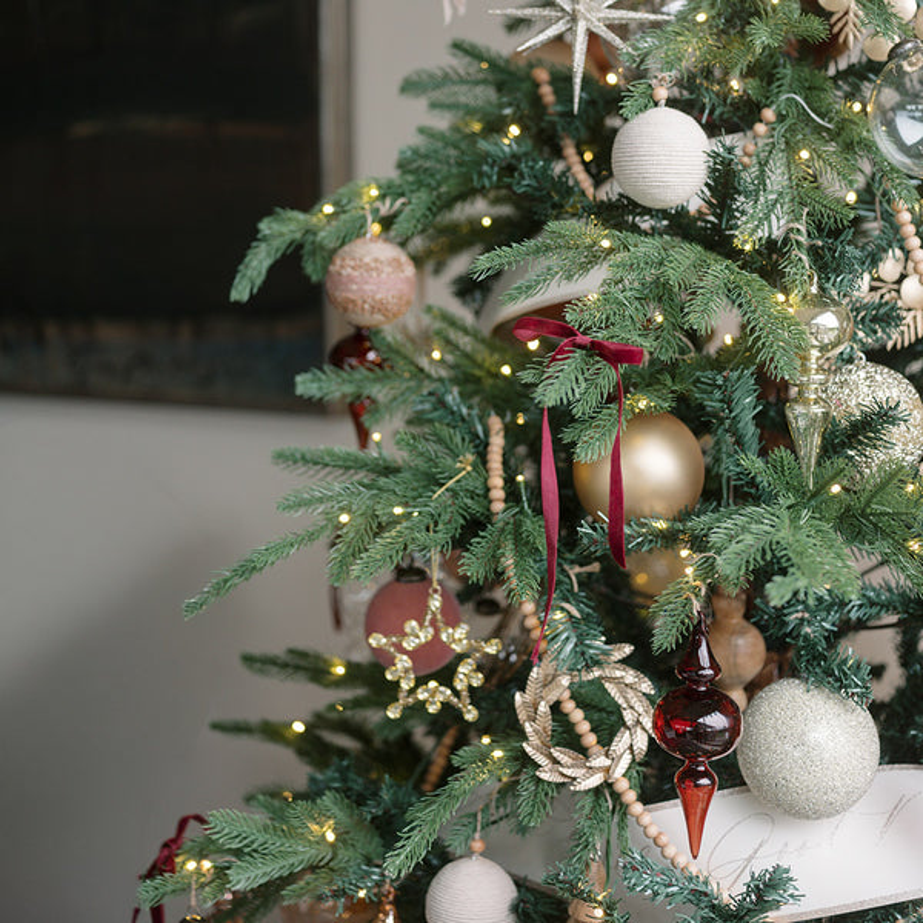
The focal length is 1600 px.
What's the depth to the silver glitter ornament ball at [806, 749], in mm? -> about 1087 mm
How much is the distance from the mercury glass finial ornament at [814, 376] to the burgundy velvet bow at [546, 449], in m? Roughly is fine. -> about 0.20 m
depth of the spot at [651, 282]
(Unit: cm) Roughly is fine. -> about 109 cm
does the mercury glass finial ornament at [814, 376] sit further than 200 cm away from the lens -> no
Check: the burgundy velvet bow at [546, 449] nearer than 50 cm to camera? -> no
